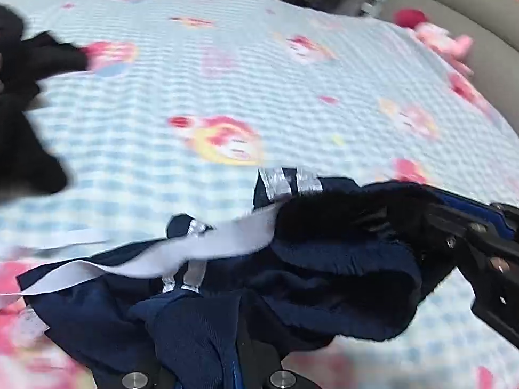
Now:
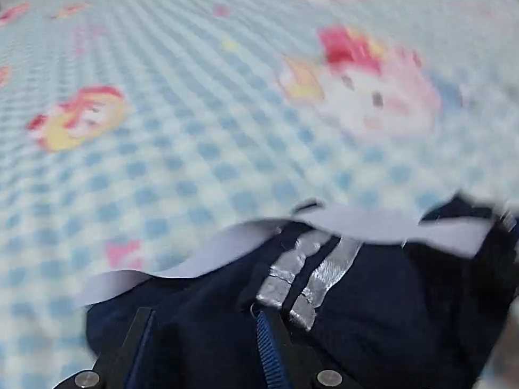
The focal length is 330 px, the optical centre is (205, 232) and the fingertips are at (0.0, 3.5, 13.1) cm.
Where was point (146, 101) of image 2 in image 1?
[279, 155]
